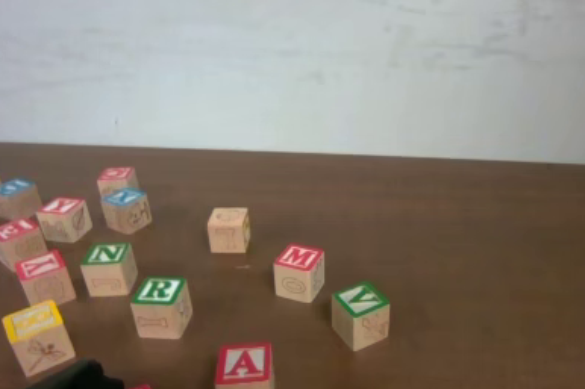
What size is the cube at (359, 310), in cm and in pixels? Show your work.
Physical size ~ 4.1 cm
Opposite edges: (349, 287), (373, 343)
Apparent size = sqrt((373 - 349)**2 + (343 - 287)**2) = 61 px
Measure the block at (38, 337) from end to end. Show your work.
Physical size ~ 4.0 cm
Opposite edges: (27, 309), (50, 367)
Apparent size = sqrt((50 - 27)**2 + (367 - 309)**2) = 62 px
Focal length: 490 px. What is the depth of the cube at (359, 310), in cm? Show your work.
Depth = focal length * physical size / apparent size = 490 * 4.1 / 61 = 32.9 cm
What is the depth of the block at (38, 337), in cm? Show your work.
Depth = focal length * physical size / apparent size = 490 * 4.0 / 62 = 31.6 cm
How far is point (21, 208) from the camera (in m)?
0.474
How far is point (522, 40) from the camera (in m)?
0.542
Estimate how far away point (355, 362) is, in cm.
32.5
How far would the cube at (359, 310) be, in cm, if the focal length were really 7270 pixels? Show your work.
Depth = focal length * physical size / apparent size = 7270 * 4.1 / 61 = 488.6 cm
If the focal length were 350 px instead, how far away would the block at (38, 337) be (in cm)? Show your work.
Depth = focal length * physical size / apparent size = 350 * 4.0 / 62 = 22.6 cm
